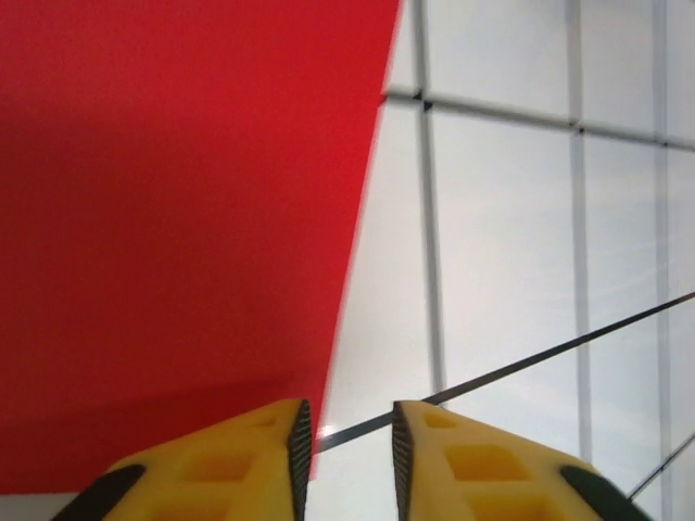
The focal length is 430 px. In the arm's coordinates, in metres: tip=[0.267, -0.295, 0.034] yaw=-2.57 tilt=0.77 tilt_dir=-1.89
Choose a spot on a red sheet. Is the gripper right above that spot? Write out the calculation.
Red sheet: at (187, 138)
Spot straight below the gripper: (293, 391)
Gap right in the image ≈ -0.027 m
Gap up in the image ≈ 0.063 m
Image right, in the arm's axes = (cos(yaw), sin(yaw)) = (cos(-2.57), sin(-2.57)) = (-0.841, -0.541)
Image up, in the arm's axes = (-sin(yaw), cos(yaw)) = (0.541, -0.841)
Move = gap right · image right + gap up · image up = -0.027 · (-0.841, -0.541) + 0.063 · (0.541, -0.841) = (0.057, -0.038) m
New position = tip + move = (0.267, -0.295) + (0.057, -0.038) = (0.324, -0.333) m
Length of the move = √(0.057² + (-0.038)²) = 0.069 m
Lined up (within 0.02 m)? 0.069 ≥ 0.02, so no
